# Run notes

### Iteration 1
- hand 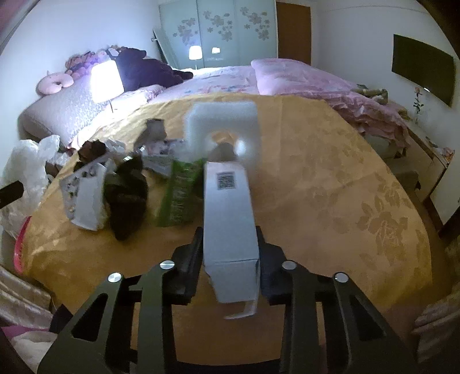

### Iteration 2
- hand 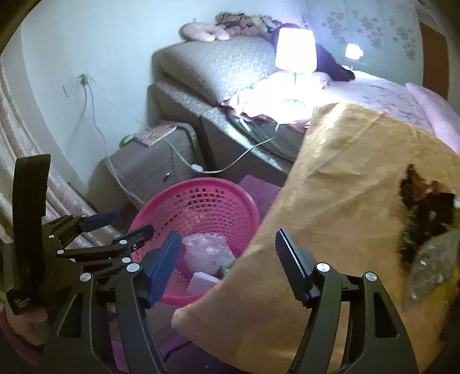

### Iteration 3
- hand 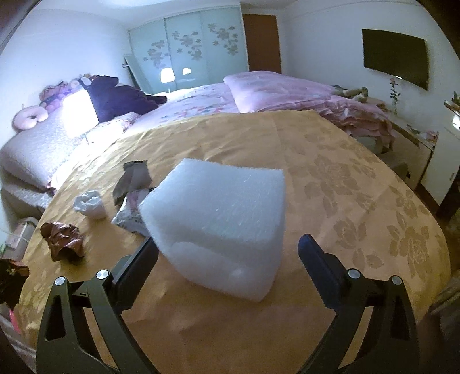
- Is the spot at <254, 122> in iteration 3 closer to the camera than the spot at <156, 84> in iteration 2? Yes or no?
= Yes.
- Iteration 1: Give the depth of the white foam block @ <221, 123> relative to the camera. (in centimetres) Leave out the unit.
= 13.7
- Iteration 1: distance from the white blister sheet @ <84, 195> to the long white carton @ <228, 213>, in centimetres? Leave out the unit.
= 17.0
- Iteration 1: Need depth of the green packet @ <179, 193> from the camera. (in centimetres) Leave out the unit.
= 13.7
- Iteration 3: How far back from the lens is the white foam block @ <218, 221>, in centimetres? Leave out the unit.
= 6.1
